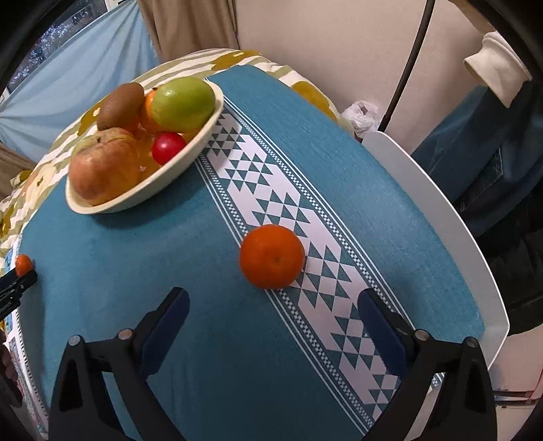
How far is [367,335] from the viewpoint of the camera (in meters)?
0.116

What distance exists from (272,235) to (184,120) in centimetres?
11.8

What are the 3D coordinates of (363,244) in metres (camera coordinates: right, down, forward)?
(0.066, 0.009, 0.140)

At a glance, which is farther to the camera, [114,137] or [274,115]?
[274,115]

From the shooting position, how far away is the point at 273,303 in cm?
12.9

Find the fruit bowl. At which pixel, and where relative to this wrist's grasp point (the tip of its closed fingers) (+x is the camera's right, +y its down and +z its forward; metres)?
[143,193], offset (-0.098, -0.065, 0.004)

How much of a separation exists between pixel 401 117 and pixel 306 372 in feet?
2.375

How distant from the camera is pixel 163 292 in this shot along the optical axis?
134mm

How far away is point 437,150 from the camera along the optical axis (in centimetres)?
22.9

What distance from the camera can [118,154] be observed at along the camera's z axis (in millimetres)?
119

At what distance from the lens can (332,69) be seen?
59.0cm

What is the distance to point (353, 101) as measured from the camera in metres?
0.624

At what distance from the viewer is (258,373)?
0.110 meters

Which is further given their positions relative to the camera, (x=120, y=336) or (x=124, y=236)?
(x=124, y=236)

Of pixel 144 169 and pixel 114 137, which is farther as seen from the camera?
pixel 144 169

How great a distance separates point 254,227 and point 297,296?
0.058 metres

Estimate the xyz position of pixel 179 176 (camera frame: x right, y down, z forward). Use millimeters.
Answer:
(-85, -51, 175)

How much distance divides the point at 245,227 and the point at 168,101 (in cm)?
12.2
